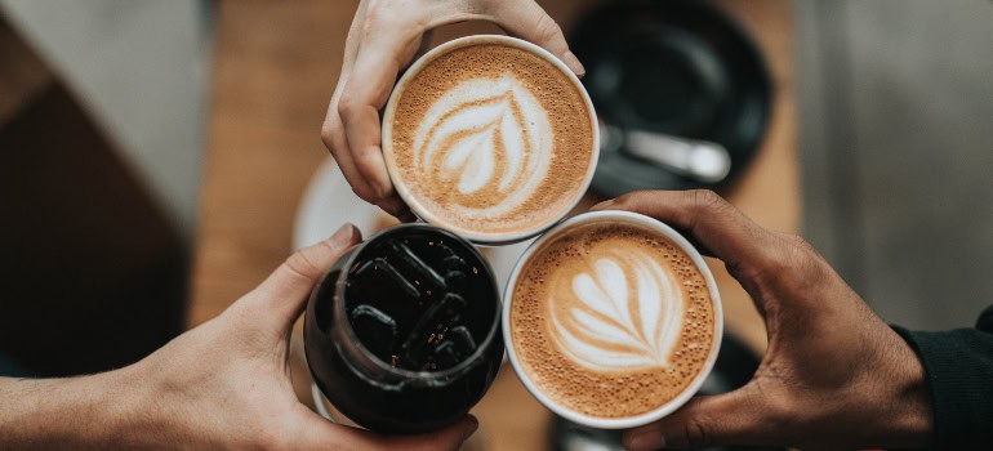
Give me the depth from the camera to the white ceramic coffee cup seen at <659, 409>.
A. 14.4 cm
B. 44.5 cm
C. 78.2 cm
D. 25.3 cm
B
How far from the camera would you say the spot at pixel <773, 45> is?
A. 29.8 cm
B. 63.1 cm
B
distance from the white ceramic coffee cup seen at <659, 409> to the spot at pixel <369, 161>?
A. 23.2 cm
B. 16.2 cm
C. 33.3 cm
B
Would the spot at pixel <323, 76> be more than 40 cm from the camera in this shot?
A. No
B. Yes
B
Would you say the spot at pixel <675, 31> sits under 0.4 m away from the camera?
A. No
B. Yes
A
